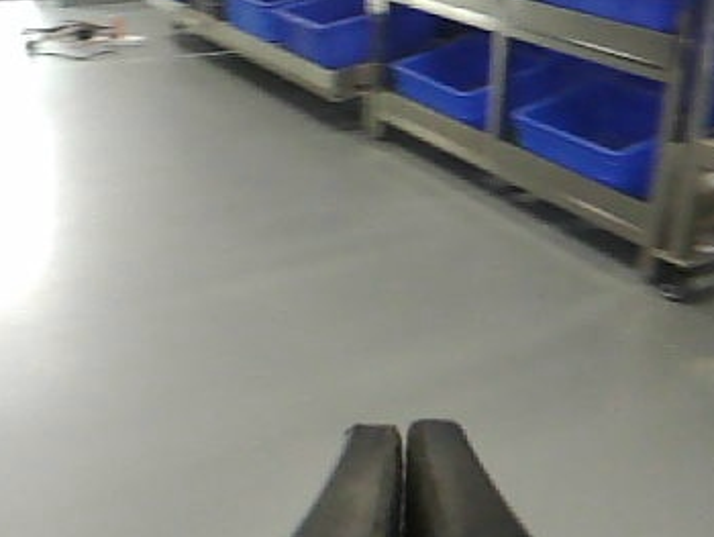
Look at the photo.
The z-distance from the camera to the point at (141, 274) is 94.8 inches.
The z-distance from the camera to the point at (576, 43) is 100.1 inches.
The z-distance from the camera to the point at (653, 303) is 87.9 inches.
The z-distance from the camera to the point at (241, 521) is 62.9 inches.
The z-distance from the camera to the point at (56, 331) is 84.7 inches.
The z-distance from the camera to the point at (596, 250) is 98.5 inches.
